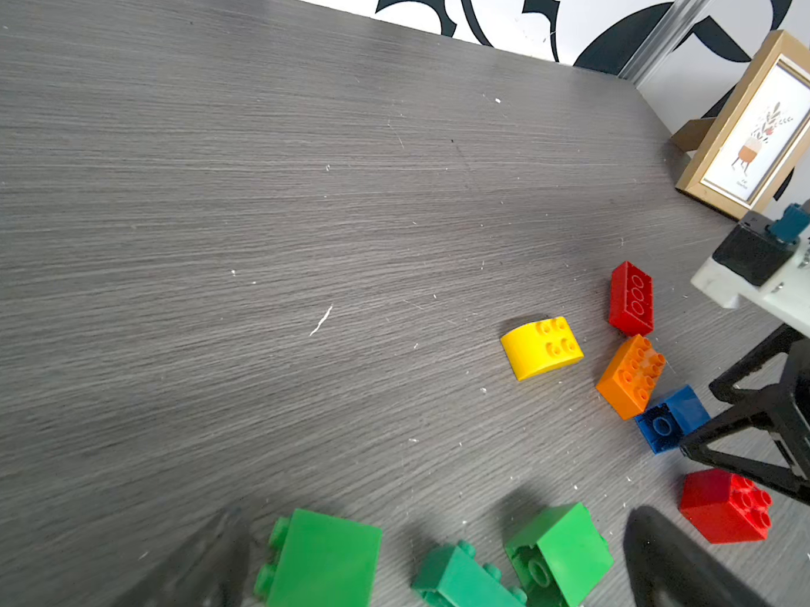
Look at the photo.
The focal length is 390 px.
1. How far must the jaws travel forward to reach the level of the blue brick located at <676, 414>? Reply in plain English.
Looking down the gripper's axis, the fingertips are behind the blue brick located at <676, 414> by 15.6 centimeters.
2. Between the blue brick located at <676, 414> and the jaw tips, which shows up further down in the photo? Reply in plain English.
In the photo, the jaw tips appear further down.
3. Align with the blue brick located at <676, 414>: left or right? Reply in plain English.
To center on the blue brick located at <676, 414>, the arm must translate right.
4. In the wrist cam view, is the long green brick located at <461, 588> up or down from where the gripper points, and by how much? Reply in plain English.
For the arm to point straight at the long green brick located at <461, 588>, its up/down shift in the gripper's own frame is 9.1 centimeters down.
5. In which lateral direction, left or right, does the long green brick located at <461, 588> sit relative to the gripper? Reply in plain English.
The long green brick located at <461, 588> is positioned to the gripper's right.
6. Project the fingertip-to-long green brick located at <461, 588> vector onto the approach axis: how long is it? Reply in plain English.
Along the tool axis, the long green brick located at <461, 588> sits beyond the tool tip by 4.0 centimeters.
